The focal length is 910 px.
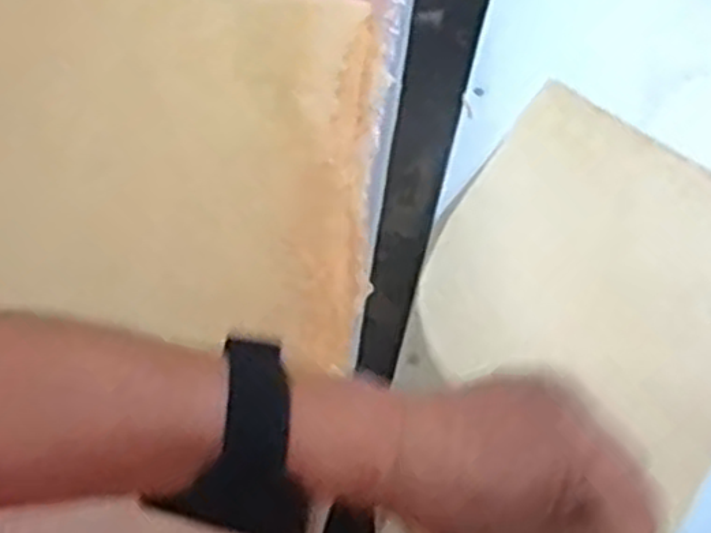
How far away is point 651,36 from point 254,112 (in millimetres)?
456

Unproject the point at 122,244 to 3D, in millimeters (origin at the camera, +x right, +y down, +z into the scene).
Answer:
(-125, -12, 483)

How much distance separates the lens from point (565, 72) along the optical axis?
2.696 ft

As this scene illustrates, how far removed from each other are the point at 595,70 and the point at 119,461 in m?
0.641

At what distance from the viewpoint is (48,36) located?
56.1cm

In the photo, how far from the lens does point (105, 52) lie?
56.0 centimetres

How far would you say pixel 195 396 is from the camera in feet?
1.052

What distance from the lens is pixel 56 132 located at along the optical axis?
1.725 ft

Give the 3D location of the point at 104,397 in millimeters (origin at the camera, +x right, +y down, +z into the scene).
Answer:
(-86, 44, 311)

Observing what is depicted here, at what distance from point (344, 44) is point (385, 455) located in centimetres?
33.5

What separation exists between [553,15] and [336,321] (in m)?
0.464

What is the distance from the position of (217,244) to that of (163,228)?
3.1 centimetres

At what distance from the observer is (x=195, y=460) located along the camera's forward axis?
0.314 m

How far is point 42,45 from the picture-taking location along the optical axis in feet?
1.827

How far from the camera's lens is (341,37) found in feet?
1.933

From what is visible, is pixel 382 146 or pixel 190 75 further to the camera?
pixel 382 146

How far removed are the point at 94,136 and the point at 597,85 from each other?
19.00 inches

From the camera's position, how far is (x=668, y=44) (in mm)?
828

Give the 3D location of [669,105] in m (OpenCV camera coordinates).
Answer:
(0.275, -0.143, 0.813)
